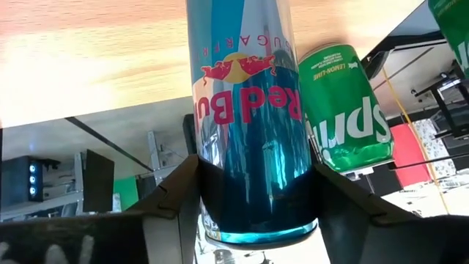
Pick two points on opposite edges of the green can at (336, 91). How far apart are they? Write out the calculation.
Physical size ≈ 11.5 cm
Opposite edges: (322, 47), (362, 167)
Size in pixels = √((362 − 322)² + (167 − 47)²) = 126 px
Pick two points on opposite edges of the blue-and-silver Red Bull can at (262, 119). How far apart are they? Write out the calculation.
Physical size ≈ 4.7 cm
Opposite edges: (195, 125), (304, 116)
Size in pixels = √((304 − 195)² + (125 − 116)²) = 109 px
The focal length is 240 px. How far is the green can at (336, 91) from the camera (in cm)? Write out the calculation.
Depth = focal length × physical size ÷ size in pixels = 240 × 11.5 ÷ 126 = 21.9 cm
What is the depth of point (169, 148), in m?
3.262
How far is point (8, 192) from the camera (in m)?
2.340
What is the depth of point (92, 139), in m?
2.558
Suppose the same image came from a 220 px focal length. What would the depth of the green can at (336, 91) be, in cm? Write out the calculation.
Depth = focal length × physical size ÷ size in pixels = 220 × 11.5 ÷ 126 = 20.1 cm
